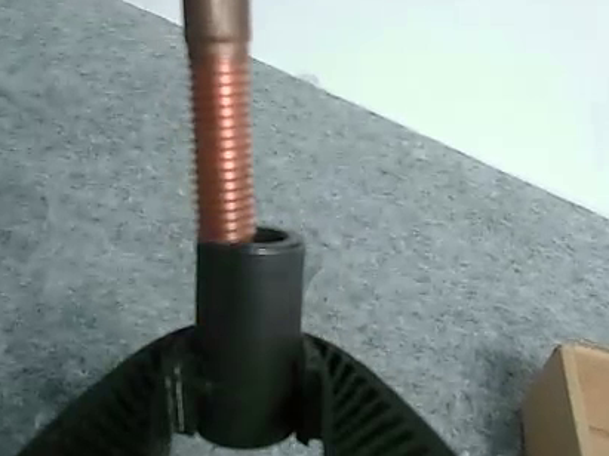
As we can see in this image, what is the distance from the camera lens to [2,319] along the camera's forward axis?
24.9cm

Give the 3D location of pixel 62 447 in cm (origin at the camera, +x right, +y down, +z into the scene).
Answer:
(-3.3, 3.0, 9.0)

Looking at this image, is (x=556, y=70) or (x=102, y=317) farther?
(x=556, y=70)

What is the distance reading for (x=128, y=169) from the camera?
34.3cm

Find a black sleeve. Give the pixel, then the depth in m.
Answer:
(249, 336), 0.115 m

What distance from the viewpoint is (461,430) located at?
0.269m

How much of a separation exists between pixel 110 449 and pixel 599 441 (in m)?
0.249

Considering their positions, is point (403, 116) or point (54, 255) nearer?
point (54, 255)

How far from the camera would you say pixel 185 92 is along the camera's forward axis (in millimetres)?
425

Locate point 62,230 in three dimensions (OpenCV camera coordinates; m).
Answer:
(-0.108, 0.001, 0.296)

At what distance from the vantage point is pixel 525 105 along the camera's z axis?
0.432 metres

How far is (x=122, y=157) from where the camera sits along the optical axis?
350mm

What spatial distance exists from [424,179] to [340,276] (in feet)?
0.402

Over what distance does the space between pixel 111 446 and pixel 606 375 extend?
23.2cm

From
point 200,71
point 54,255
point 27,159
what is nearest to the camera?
point 200,71

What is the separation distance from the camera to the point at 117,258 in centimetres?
29.0

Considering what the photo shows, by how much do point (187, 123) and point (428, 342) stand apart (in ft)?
0.633

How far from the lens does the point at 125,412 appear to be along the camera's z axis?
0.100 m
